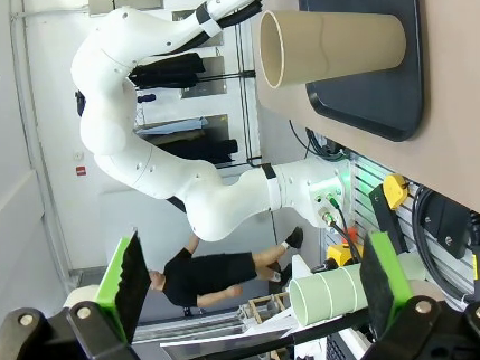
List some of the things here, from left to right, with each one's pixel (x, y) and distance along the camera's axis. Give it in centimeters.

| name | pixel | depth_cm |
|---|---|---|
| beige cup | [297, 47] | 40.0 |
| light green cup | [325, 295] | 63.9 |
| yellow plastic part | [341, 254] | 89.8 |
| yellow plastic part | [395, 189] | 73.5 |

